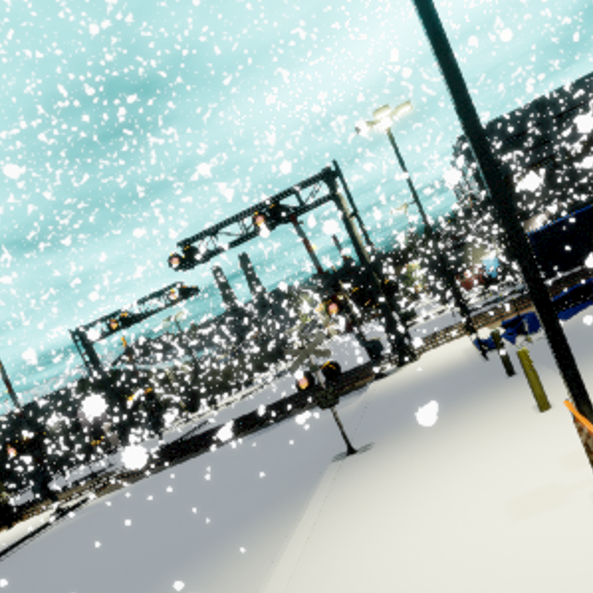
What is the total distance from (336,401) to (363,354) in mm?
34757

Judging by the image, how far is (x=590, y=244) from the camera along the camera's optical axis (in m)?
25.4

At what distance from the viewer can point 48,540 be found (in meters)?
23.5

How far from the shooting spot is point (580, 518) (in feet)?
20.3

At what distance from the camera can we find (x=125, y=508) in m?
22.9

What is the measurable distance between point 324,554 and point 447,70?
6.25 meters

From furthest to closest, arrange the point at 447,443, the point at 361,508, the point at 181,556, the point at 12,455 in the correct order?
the point at 12,455
the point at 181,556
the point at 447,443
the point at 361,508

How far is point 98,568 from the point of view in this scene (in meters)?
15.1

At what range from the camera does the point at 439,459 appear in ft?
34.9

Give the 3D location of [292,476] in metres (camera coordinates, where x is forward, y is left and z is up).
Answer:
(15.75, 0.09, -4.70)

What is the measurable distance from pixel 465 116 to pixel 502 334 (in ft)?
59.7

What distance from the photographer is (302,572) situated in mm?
8129

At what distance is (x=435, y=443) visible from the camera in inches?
466

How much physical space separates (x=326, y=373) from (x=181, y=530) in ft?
18.1

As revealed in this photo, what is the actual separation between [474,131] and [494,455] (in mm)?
5009

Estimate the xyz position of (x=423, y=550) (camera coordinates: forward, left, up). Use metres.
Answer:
(7.12, -1.52, -3.06)

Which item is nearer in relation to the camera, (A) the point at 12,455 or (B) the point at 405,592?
(B) the point at 405,592

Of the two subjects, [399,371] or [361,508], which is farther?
[399,371]

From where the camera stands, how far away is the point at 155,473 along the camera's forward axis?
30.0 meters

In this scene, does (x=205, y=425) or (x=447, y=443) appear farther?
(x=205, y=425)

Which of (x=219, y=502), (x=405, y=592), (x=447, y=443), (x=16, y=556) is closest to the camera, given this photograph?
(x=405, y=592)

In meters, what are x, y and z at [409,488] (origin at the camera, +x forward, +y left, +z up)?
(9.72, -1.82, -3.12)

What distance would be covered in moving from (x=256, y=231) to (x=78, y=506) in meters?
15.5
